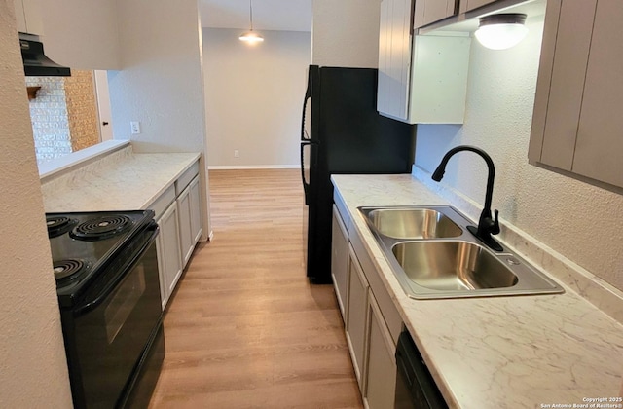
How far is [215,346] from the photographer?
8.34 ft

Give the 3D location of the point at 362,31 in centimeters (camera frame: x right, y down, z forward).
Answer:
(41, -140, 342)

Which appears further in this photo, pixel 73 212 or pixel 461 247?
pixel 73 212

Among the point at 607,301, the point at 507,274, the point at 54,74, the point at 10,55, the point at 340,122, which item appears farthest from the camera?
the point at 340,122

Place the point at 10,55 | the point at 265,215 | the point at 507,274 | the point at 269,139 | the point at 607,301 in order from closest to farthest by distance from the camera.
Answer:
the point at 10,55, the point at 607,301, the point at 507,274, the point at 265,215, the point at 269,139

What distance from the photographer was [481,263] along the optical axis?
68.1 inches

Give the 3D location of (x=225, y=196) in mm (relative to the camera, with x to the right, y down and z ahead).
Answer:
(-1214, -117, 5949)

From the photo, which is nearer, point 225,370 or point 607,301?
point 607,301

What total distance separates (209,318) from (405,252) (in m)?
1.60

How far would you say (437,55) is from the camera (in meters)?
2.14

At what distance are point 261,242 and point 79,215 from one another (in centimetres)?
225

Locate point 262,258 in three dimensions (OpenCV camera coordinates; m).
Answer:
(-0.45, 0.49, 3.84)

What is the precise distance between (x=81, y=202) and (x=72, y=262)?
0.99 meters

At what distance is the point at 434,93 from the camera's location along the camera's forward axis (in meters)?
2.21

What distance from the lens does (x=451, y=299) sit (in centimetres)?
130

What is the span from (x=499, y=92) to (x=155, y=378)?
217cm

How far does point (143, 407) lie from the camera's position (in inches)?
77.2

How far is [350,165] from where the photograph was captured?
3082 mm

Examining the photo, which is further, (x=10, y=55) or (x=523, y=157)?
(x=523, y=157)

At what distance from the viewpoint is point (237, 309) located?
296 centimetres

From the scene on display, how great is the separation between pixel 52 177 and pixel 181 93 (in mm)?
1590

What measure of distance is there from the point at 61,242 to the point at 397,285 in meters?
1.37

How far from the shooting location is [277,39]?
23.7 feet
